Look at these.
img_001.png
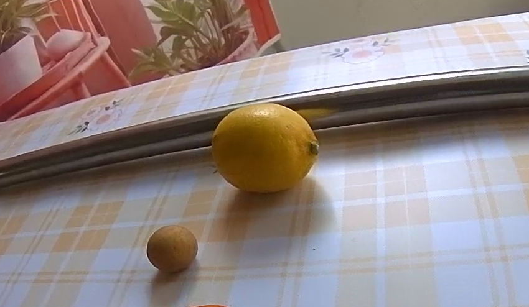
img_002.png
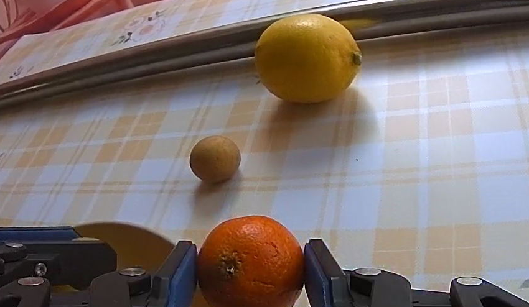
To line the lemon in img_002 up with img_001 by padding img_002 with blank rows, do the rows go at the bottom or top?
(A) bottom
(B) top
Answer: B
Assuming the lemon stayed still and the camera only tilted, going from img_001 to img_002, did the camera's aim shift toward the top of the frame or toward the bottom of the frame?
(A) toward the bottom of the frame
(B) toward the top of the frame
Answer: A
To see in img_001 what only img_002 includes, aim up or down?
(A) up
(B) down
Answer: B
